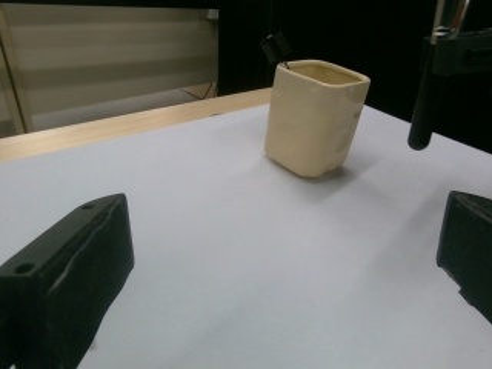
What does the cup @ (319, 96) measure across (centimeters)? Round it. I'd estimate 10cm.
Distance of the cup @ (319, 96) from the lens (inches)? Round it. Estimated at 12in.
